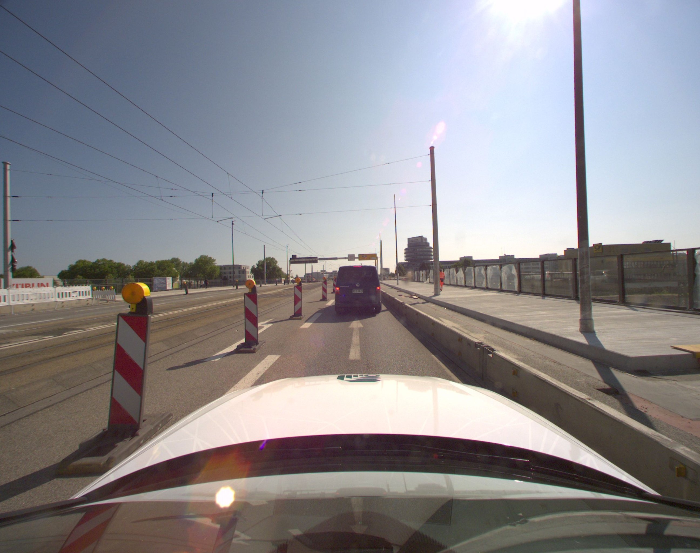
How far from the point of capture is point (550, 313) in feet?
27.2

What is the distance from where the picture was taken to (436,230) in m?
17.1

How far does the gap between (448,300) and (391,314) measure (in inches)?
192

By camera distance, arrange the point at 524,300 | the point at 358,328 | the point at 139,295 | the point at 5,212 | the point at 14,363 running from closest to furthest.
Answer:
the point at 14,363, the point at 358,328, the point at 524,300, the point at 5,212, the point at 139,295

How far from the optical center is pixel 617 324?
636 cm

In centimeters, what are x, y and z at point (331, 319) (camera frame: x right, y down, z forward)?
(-84, 156, 940)

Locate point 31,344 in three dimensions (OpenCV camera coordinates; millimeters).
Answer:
(-7005, 1489, 5677)

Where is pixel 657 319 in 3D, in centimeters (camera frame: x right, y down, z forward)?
(772, 112, 668)

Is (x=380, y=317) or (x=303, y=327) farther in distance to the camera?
(x=380, y=317)

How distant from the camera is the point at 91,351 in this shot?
16.4ft

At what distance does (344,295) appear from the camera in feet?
33.1

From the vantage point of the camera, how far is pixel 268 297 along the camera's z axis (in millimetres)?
17505

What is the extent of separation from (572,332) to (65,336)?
12.1 meters

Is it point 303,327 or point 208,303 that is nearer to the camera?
point 303,327

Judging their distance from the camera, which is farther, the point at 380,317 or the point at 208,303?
the point at 208,303

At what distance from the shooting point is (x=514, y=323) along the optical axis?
7.44 m

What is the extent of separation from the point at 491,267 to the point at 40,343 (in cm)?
2145

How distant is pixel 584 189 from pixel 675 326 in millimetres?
3657

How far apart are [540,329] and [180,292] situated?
3863cm

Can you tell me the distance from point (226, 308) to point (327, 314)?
4.83 meters

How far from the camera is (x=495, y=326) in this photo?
813cm

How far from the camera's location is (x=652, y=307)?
8.49 m

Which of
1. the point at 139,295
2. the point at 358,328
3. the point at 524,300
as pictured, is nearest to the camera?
the point at 358,328
